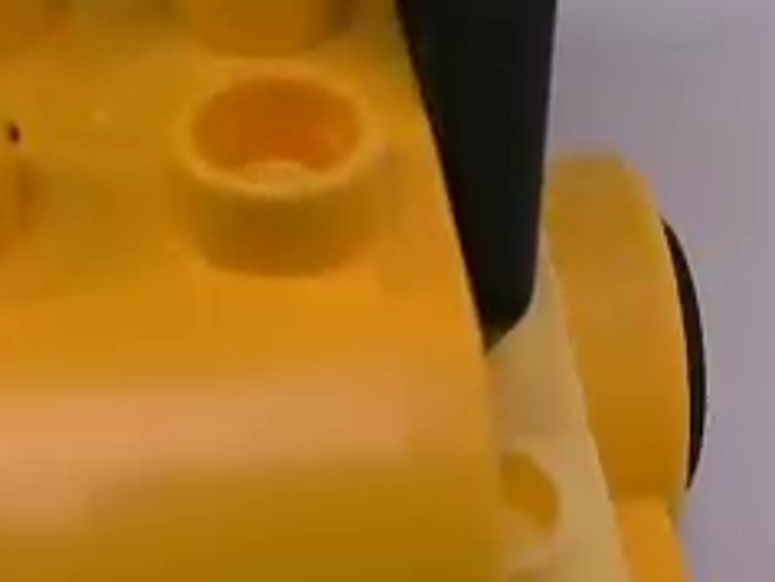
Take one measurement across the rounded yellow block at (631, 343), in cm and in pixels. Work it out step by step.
Actual span ≈ 3.0 cm
Edge pixels: (587, 155), (671, 512)
Span in the image = √((671 - 587)² + (512 - 155)²) = 367 px
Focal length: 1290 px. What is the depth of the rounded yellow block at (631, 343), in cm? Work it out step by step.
Depth = focal length · actual span / span in the image = 1290 · 3.0 / 367 = 10.5 cm
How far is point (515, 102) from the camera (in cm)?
6.4
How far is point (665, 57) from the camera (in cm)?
16.7
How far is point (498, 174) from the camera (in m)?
0.065
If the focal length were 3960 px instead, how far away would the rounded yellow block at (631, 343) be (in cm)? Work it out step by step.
Depth = focal length · actual span / span in the image = 3960 · 3.0 / 367 = 32.4 cm
